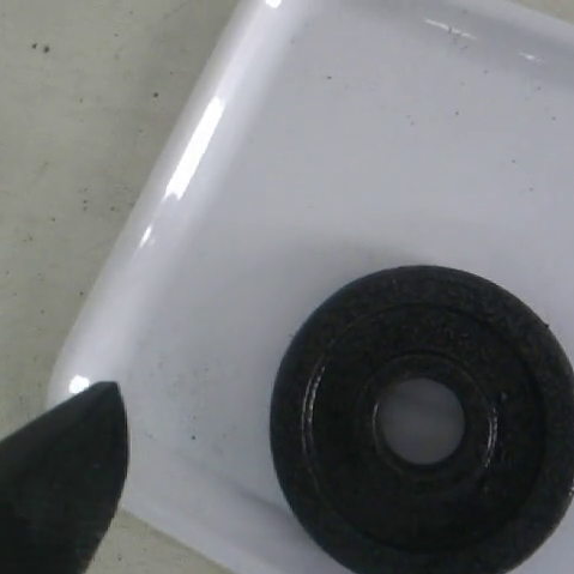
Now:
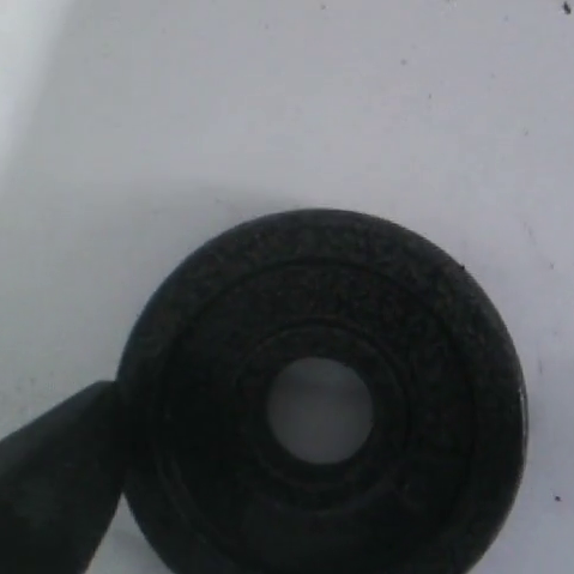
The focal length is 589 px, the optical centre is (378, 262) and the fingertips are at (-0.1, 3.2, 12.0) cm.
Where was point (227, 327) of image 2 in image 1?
[363, 345]
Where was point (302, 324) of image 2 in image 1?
[418, 352]
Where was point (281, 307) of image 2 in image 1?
[403, 337]
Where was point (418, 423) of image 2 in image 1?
[499, 440]
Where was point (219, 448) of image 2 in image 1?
[347, 433]
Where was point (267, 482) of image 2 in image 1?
[380, 465]
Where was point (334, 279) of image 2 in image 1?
[446, 321]
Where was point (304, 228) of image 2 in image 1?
[430, 280]
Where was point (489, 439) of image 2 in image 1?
[554, 457]
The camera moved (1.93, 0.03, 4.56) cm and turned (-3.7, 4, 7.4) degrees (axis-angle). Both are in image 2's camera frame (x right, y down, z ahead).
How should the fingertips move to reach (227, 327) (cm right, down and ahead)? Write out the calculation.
In image 1: (363, 345)
Lens distortion: small
Without the rotation = (363, 345) rotated by (3.7, -4, -7.4) degrees = (330, 311)
Shift in x = 330 - 227 = 103 px
Pixels from centre = 330 - 378 = -48 px
Depth = (focal length × move right - pixels from centre × move ahead) / shift = (589 × 1.93 - (-48) × 4.56) / 103 = (1136.77 - (-218.88)) / 103 = 1355.65 / 103 = 13.2 cm
Right of the camera = (x - centre x) × depth / focal length = (227 - 378) × 13.2 / 589 = -3.4 cm
Down from the camera = (y - centre y) × depth / focal length = (327 - 262) × 13.2 / 589 = 1.5 cm
From the fingertips = (right, down, depth) - fingertips = (-3.4, 1.5, 13.2) - (-0.1, 3.2, 12.0) = (-3.3, -1.7, 1.2) cm
Would the fingertips close on that exact spot? no
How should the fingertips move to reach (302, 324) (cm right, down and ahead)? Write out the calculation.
In image 1: (418, 352)
Lens distortion: small
Without the rotation = (418, 352) rotated by (3.7, -4, -7.4) degrees = (385, 310)
Shift in x = 385 - 302 = 83 px
Pixels from centre = 385 - 378 = 7 px
Depth = (focal length × move right - pixels from centre × move ahead) / shift = (589 × 1.93 - 7 × 4.56) / 83 = (1136.77 - 31.92) / 83 = 1104.85 / 83 = 13.3 cm
Right of the camera = (x - centre x) × depth / focal length = (302 - 378) × 13.3 / 589 = -1.7 cm
Down from the camera = (y - centre y) × depth / focal length = (324 - 262) × 13.3 / 589 = 1.4 cm
From the fingertips = (right, down, depth) - fingertips = (-1.7, 1.4, 13.3) - (-0.1, 3.2, 12.0) = (-1.6, -1.8, 1.3) cm
Would the fingertips close on that exact spot? no
